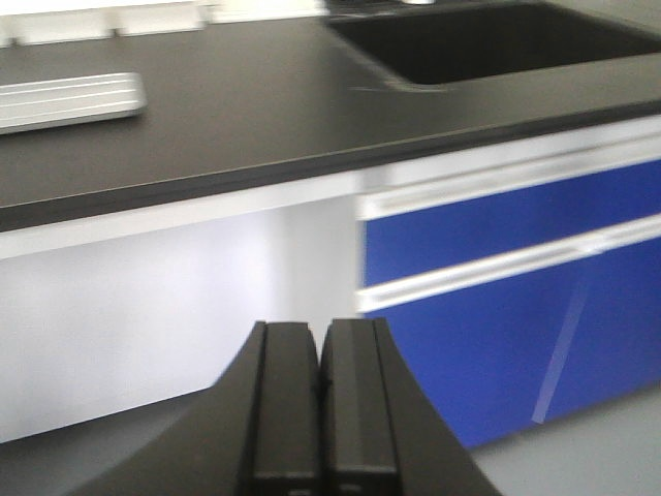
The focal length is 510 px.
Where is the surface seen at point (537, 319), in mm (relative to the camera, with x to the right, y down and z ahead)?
(346, 149, 811)

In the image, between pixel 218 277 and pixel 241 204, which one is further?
pixel 218 277

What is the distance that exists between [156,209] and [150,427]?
970 millimetres

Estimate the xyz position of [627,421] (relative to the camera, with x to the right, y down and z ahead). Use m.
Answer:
(0.756, 0.479, 1.255)

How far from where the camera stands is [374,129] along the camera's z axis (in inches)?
22.01

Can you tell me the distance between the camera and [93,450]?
1.182 metres

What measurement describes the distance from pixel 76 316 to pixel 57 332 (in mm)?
61

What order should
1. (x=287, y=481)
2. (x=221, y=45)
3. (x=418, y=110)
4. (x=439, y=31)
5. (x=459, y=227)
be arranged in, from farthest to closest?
(x=439, y=31) > (x=221, y=45) > (x=459, y=227) > (x=418, y=110) > (x=287, y=481)

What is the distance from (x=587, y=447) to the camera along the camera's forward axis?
3.947 feet

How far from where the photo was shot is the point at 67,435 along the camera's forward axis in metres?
1.146

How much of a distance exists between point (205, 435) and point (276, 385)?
0.067 feet

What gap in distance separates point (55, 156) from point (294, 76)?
13.05 inches

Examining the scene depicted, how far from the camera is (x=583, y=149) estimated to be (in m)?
0.643

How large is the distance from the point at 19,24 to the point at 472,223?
2.574 feet

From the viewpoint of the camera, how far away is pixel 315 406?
0.296ft

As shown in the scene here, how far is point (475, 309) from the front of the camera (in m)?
0.743

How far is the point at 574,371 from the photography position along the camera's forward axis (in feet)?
3.151

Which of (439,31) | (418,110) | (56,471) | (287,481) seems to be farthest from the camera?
(56,471)

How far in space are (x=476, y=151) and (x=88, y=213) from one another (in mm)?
413

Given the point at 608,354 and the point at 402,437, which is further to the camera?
the point at 608,354

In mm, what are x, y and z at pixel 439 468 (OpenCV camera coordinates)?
(17, 34, 71)

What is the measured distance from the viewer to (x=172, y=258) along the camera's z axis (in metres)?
0.993

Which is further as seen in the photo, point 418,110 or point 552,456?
point 552,456
